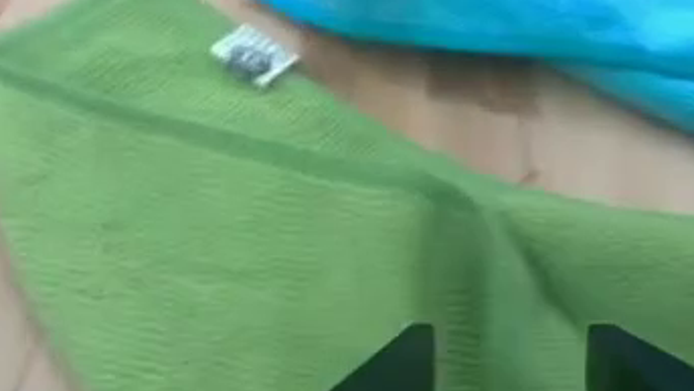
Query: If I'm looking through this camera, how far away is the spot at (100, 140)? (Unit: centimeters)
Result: 19.2 cm
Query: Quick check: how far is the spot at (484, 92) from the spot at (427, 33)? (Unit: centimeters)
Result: 2.7 cm
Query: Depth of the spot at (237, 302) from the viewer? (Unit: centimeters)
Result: 16.8 cm
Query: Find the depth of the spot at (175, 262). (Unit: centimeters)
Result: 17.3 cm
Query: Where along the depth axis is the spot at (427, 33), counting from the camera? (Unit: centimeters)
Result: 21.4 cm
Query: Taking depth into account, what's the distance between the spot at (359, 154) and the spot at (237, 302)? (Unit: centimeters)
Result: 5.8 cm
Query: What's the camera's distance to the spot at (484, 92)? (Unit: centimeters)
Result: 22.0 cm
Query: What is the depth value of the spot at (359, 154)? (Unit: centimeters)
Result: 19.8 cm
